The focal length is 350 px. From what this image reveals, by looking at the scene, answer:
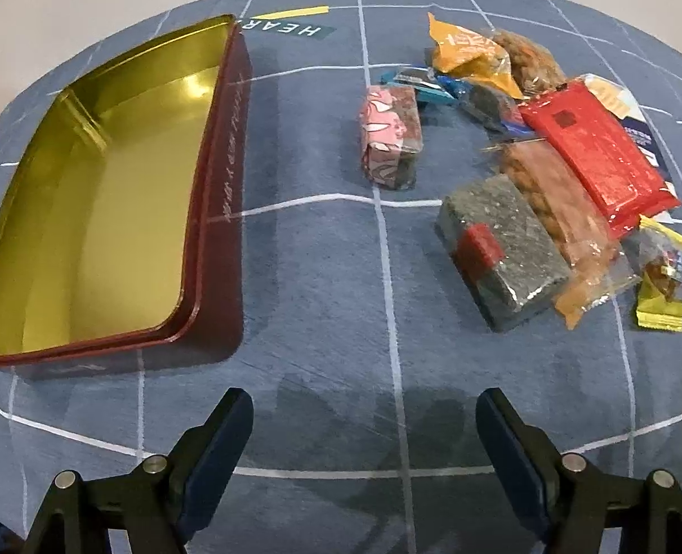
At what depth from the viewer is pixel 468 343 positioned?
138 mm

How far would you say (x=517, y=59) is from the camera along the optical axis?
194mm

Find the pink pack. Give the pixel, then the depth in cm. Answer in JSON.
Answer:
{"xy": [389, 134], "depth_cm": 15.0}

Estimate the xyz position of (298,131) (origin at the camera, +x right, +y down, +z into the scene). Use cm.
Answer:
(-2.6, -8.7, 19.4)

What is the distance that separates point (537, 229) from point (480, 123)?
95 mm

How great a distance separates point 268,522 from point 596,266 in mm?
186

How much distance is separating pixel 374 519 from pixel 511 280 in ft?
0.36

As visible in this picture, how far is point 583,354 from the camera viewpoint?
13.0 centimetres

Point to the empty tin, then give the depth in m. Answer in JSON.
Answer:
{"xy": [85, 211], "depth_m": 0.192}

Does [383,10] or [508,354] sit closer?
[508,354]

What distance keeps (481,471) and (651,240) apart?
0.486ft

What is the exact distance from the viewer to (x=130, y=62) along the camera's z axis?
0.666 ft

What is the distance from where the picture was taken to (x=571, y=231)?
0.13 meters

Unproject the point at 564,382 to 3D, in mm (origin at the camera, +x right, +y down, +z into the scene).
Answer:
(99, 46, 127)

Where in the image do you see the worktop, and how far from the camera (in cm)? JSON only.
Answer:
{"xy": [322, 278], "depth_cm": 15.5}

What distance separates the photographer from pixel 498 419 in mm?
83

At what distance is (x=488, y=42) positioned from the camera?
186 mm

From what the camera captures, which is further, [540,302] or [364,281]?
[364,281]

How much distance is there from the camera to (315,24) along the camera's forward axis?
254 mm
